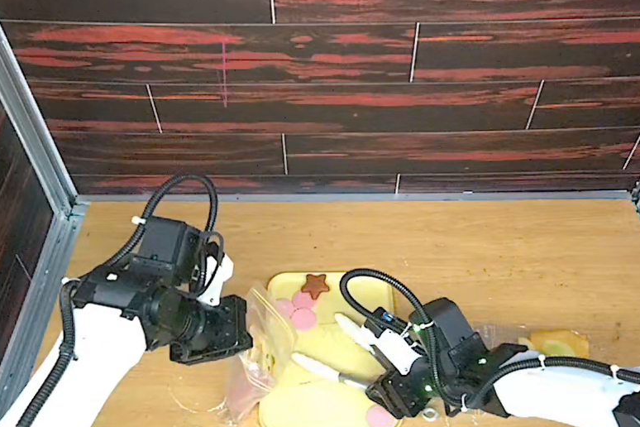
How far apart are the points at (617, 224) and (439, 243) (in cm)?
34.9
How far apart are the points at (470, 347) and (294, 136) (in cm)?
55.0
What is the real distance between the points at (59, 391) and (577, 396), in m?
0.454
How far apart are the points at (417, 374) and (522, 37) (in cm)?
55.8
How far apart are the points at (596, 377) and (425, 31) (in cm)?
60.8
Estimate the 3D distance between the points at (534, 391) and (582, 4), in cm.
62.7
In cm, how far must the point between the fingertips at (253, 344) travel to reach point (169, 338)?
16.6
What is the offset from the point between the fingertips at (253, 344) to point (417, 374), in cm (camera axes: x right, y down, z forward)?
22.1, 4.2, 1.0
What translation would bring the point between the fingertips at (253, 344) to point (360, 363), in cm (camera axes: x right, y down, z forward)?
15.3, 5.5, 16.8
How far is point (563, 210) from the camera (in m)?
1.196
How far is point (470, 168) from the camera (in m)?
1.193
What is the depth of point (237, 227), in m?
1.179
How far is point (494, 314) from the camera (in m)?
1.037
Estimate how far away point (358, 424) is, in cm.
91.7
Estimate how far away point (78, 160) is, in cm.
118.1
